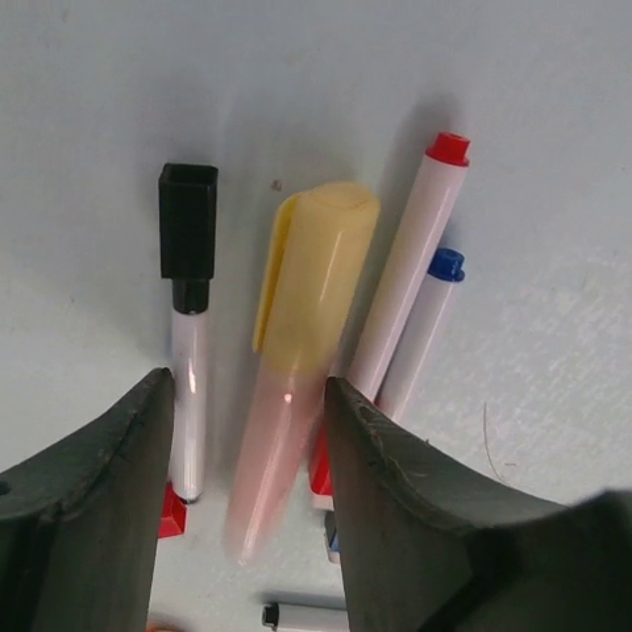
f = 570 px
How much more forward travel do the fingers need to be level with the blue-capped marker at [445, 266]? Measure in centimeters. Approx. 1.3 cm
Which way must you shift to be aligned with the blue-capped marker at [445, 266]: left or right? Right
